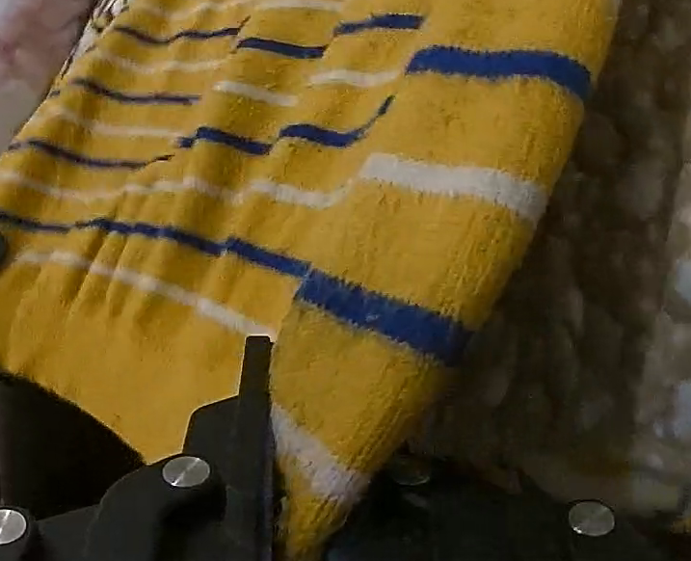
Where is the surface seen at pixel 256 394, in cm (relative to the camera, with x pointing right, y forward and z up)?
(-1.6, 10.8, -2.1)

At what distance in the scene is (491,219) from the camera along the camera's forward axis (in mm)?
93

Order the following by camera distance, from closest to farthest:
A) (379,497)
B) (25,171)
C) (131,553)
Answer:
(131,553) → (379,497) → (25,171)

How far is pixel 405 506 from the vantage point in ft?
0.272

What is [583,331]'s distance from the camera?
5.24 inches

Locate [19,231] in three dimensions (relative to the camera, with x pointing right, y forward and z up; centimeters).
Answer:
(-15.7, 25.5, 2.0)

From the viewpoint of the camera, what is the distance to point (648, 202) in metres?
0.124

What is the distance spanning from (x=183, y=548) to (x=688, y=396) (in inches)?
4.08

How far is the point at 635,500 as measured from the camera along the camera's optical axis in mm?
122

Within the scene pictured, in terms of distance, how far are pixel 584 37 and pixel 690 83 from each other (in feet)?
0.144

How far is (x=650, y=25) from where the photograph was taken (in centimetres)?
12.9

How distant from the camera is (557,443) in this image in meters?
0.135

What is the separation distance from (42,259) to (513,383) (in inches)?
7.88

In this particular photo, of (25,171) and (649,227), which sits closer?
(649,227)

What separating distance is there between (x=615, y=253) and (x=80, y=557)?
0.402ft

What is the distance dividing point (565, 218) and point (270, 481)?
0.312ft

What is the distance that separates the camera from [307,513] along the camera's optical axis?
0.086m

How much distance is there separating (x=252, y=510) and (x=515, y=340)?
87mm

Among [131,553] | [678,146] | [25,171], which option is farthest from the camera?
[25,171]

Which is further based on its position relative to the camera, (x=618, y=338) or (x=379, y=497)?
(x=618, y=338)

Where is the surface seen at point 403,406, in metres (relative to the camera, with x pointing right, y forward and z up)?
(0.009, 0.089, -0.019)

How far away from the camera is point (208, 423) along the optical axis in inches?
3.93

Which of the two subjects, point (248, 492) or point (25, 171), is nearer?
point (248, 492)
